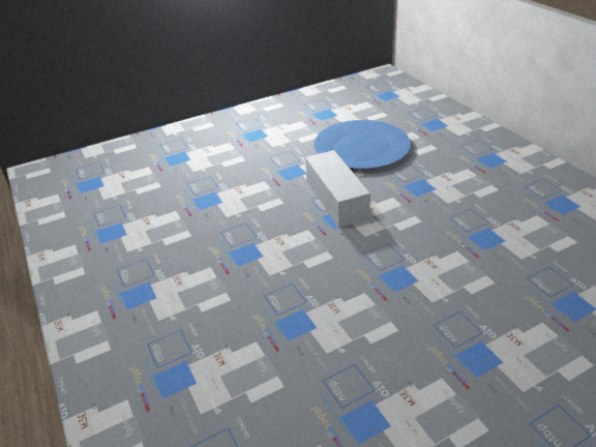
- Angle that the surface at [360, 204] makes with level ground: 90 deg
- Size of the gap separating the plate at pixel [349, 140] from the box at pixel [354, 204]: 14 millimeters
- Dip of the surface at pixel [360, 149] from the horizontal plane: 0 deg
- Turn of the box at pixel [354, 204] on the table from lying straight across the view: 70 deg
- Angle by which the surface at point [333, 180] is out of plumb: 90 deg
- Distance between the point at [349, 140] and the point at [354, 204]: 310 millimeters
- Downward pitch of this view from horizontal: 38 deg
